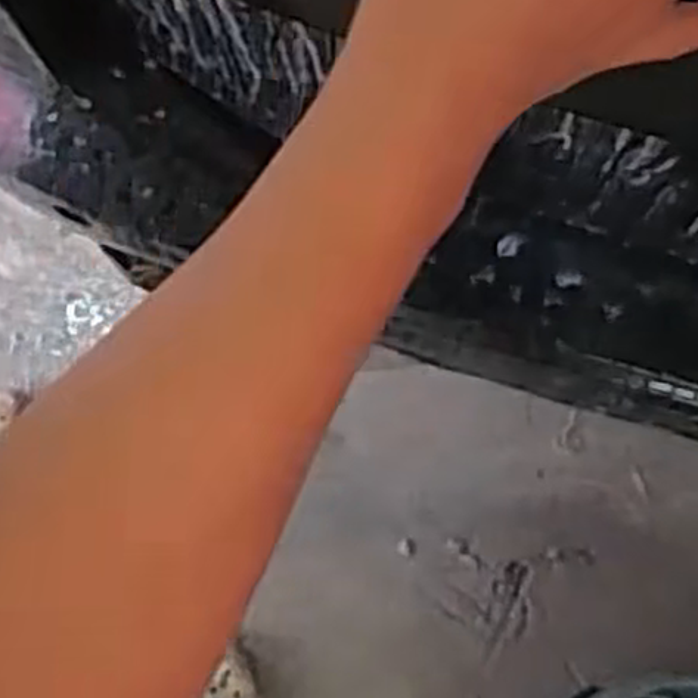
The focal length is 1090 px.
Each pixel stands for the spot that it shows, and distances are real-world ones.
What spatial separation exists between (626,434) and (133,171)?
0.811m

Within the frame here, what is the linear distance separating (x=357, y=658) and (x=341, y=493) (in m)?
0.174

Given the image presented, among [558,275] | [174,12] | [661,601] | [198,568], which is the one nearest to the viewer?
[198,568]

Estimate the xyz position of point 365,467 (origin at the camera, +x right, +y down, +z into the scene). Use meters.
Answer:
(0.020, 0.132, 1.256)

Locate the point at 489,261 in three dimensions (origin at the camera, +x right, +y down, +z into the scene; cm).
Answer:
(8.2, -5.1, 62.8)

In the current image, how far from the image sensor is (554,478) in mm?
1265

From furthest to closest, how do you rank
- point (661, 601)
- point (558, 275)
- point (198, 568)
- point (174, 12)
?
point (661, 601), point (558, 275), point (174, 12), point (198, 568)

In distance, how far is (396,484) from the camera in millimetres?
1254

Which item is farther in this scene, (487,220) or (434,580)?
(434,580)

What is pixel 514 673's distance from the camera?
3.961 ft

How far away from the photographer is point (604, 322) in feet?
2.037

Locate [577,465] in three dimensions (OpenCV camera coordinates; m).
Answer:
(0.265, 0.134, 1.269)

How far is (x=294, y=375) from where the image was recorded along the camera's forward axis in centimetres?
27.5

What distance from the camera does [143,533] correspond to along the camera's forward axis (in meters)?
0.270

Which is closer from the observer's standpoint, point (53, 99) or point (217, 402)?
point (217, 402)

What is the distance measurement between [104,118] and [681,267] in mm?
343

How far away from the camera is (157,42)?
1.971 feet

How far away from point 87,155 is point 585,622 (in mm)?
821

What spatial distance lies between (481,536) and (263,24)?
848mm

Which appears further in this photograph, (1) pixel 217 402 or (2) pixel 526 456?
(2) pixel 526 456

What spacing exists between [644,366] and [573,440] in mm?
670

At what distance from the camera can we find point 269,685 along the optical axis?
1.205 m

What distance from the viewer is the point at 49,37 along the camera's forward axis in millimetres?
551
